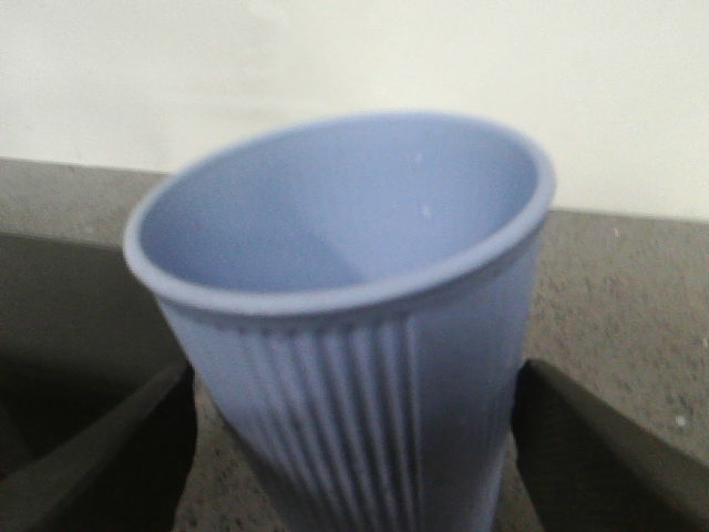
How far would my fingertips travel in a straight line to get to the pale blue ribbed cup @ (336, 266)? [cm]
Answer: 3.4 cm
